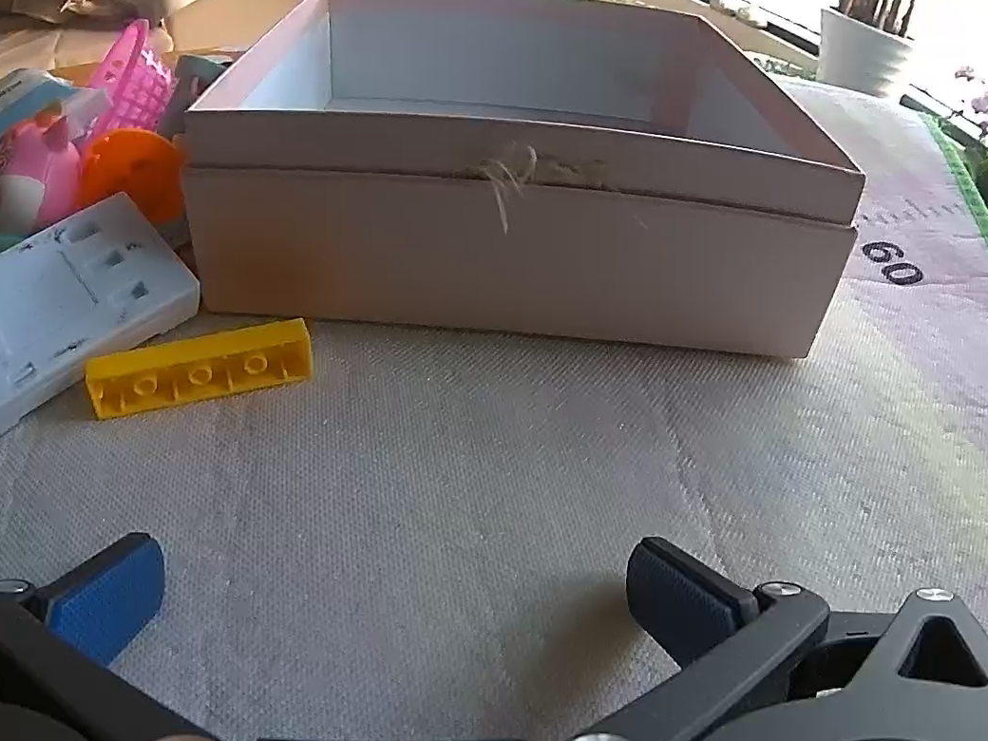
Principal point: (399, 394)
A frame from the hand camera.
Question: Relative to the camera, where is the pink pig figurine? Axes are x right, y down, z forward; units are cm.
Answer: -12.0, -6.6, 20.3

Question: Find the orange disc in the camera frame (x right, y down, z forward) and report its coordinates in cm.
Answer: -8.8, -6.8, 21.5

